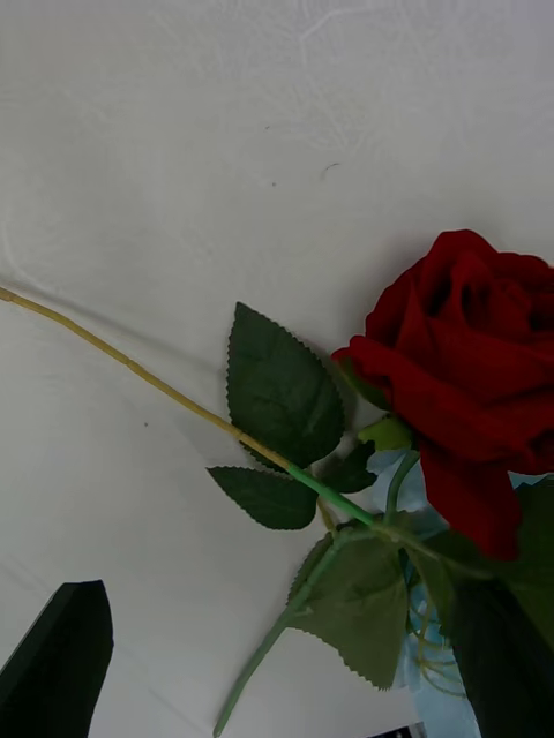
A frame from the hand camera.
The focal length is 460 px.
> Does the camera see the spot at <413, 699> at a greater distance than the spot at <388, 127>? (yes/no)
yes
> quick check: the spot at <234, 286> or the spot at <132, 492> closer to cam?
the spot at <234, 286>
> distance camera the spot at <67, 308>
17.4 centimeters
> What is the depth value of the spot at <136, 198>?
15.7 centimeters
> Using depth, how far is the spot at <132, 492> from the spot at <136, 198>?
13.2 centimeters
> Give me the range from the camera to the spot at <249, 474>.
18.5 centimeters
